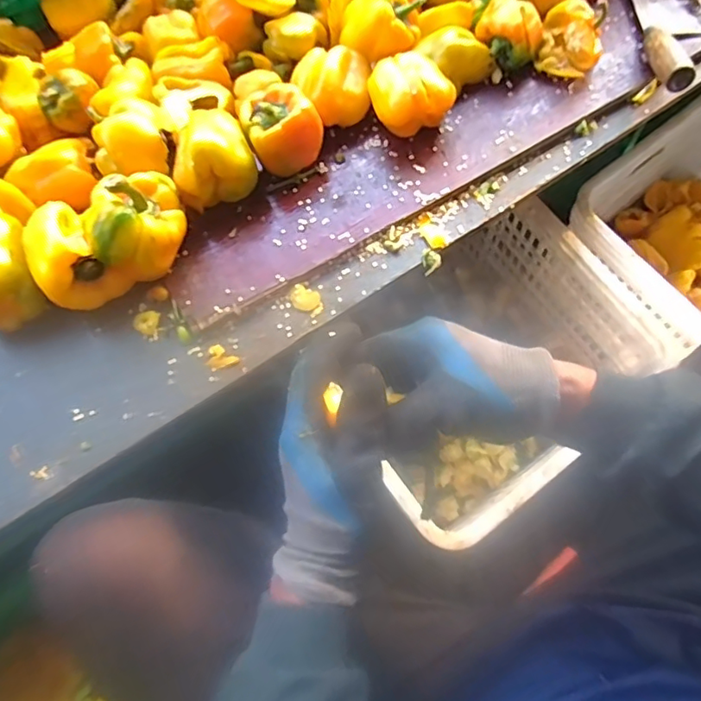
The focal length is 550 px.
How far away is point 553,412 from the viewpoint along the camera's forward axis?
1.082 feet

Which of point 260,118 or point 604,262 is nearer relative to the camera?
point 260,118

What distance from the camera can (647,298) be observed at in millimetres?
641

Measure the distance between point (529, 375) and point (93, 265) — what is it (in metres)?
0.399

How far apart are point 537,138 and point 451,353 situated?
0.346 m

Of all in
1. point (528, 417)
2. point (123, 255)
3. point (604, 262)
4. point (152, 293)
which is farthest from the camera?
point (604, 262)

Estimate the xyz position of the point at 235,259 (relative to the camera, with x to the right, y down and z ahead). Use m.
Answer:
(-0.111, -0.091, 0.550)

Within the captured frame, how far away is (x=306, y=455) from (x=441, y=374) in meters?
0.102

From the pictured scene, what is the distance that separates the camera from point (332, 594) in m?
0.351

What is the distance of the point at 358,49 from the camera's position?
1.866 ft

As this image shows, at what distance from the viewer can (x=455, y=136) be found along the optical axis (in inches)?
22.81

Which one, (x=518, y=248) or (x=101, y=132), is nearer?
(x=101, y=132)

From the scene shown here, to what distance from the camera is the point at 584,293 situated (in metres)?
0.672

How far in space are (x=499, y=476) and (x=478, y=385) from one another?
0.430 meters

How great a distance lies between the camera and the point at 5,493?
488 millimetres

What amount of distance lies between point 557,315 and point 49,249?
24.70 inches

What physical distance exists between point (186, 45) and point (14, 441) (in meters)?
0.431

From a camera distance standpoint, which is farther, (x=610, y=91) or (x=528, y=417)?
(x=610, y=91)

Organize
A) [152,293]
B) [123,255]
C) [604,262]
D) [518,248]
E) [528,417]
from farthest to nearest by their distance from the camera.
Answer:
[518,248], [604,262], [152,293], [123,255], [528,417]

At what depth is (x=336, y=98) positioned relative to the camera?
0.559 m

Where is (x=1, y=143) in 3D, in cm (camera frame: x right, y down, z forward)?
(-33.8, -20.3, 55.9)

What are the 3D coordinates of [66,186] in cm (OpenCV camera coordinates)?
(-27.8, -16.4, 56.2)

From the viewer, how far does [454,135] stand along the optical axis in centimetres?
57.9
